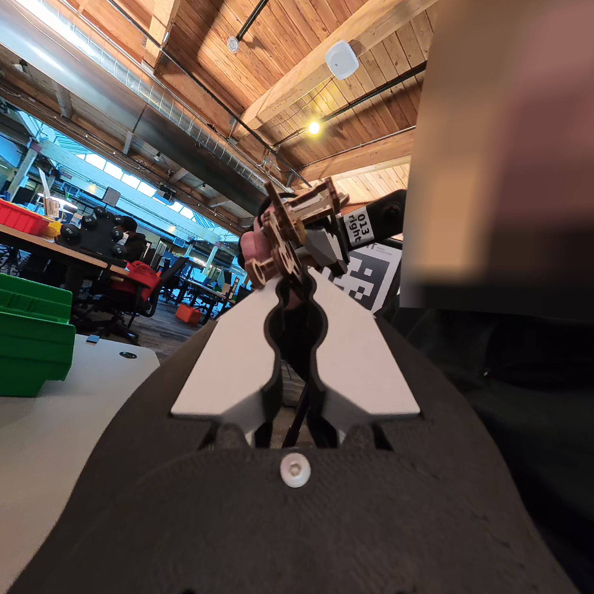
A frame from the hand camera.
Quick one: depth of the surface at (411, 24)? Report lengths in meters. about 2.03 m
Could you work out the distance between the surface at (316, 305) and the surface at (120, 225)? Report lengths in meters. about 1.90 m
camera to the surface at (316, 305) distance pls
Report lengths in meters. about 0.10 m
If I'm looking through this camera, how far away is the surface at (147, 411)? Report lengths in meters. about 0.06 m
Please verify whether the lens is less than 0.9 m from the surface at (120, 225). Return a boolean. false
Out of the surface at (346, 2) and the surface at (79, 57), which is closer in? the surface at (346, 2)
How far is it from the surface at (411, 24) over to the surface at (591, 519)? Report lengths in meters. about 3.10 m
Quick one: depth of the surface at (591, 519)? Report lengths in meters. about 0.16 m
